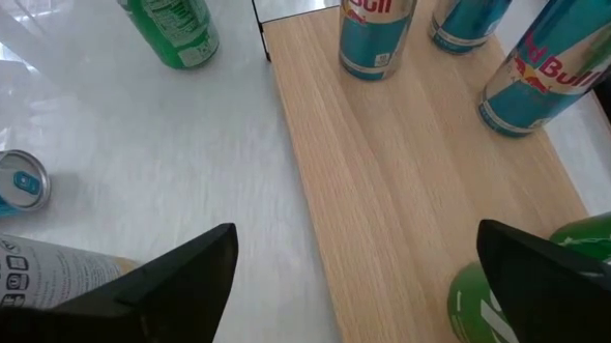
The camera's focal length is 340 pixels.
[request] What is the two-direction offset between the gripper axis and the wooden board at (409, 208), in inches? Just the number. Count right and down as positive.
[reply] (2.0, 1.8)
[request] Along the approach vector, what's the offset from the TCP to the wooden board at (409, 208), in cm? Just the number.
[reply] 12.9
